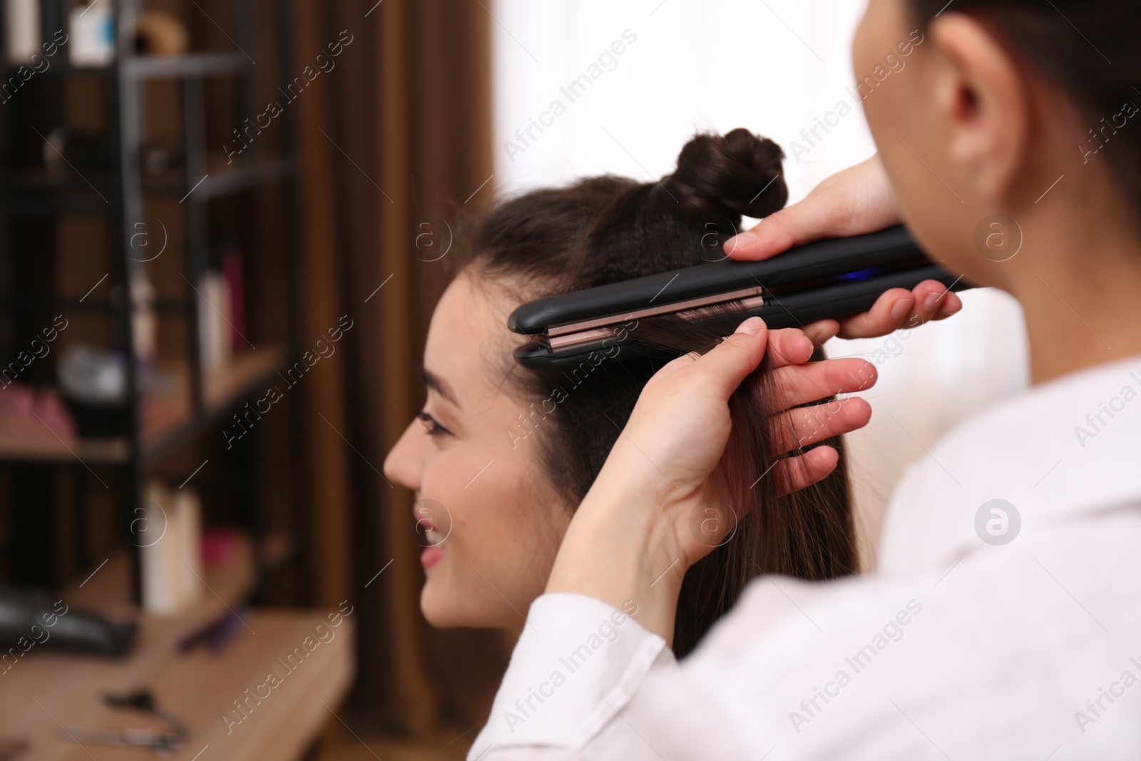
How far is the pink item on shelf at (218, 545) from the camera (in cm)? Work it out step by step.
Endpoints: (217, 526), (217, 568)
True size ≈ 3.5 cm
Apparent size = 568 − 526 = 42 px
Focal length ≈ 2690 px
Distance = focal length × true size / apparent size = 2690 × 3.5 / 42 = 224.2 cm
